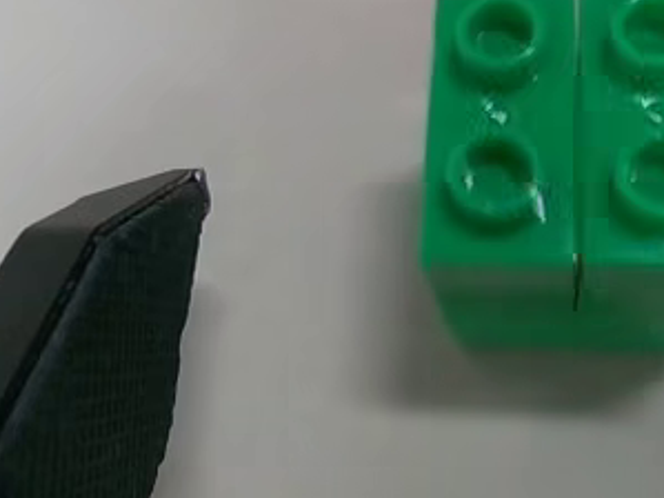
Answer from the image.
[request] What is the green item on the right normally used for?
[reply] It is normally used as a toy for building things by snapping pieces together.
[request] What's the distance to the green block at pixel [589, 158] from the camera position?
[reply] Around 87mm
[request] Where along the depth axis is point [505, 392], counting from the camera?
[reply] Around 107mm
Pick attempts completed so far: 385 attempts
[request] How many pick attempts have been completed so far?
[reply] 385 pick attempts have been completed so far.
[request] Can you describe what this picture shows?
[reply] Green plastic toy building bricks with round studs sit on a plain pale grey surface, with a dark gripper finger reaching in from the left.
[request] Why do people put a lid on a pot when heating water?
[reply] The lid keeps heat in, so the water boils sooner.
